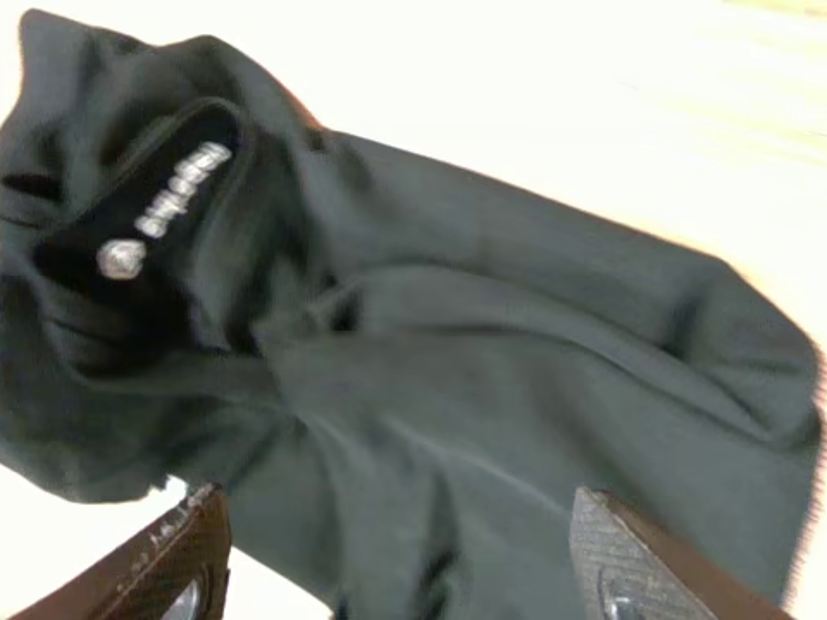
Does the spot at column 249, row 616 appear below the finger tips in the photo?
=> Yes.
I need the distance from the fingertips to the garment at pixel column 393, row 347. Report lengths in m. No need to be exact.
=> 0.12 metres.
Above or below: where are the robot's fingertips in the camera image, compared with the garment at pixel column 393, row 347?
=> Below.
